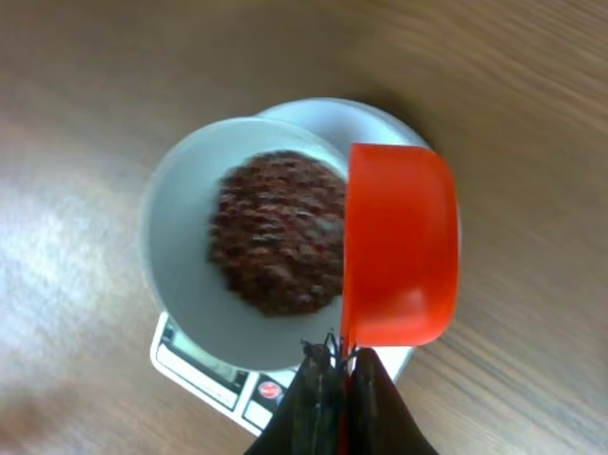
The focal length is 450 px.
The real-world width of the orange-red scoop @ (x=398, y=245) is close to 2.9 cm.
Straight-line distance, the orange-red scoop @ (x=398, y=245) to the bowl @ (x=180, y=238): 17.1 cm.
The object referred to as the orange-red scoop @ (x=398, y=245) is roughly 5.2 cm long.
